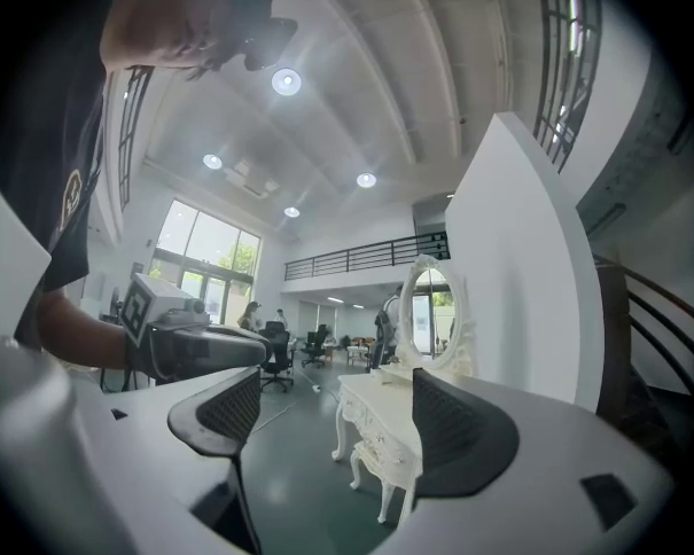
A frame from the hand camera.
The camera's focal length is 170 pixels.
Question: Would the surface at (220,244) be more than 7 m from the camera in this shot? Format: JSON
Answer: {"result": false}

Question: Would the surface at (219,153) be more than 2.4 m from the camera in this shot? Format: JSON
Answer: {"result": true}

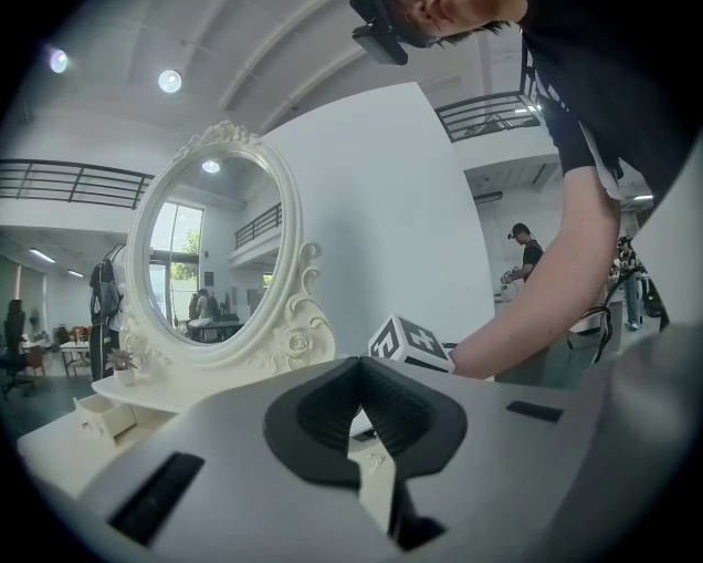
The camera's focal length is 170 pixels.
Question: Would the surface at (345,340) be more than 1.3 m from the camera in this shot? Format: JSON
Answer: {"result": false}

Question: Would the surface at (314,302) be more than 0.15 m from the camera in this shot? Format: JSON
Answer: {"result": true}

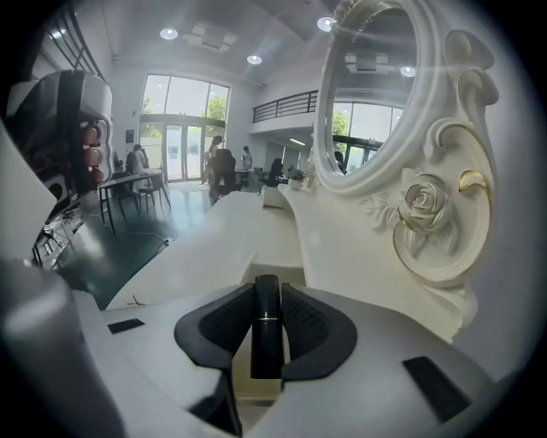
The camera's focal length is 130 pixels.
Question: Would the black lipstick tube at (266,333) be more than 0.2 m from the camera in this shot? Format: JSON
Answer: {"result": false}

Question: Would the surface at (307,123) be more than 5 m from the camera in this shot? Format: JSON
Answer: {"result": false}

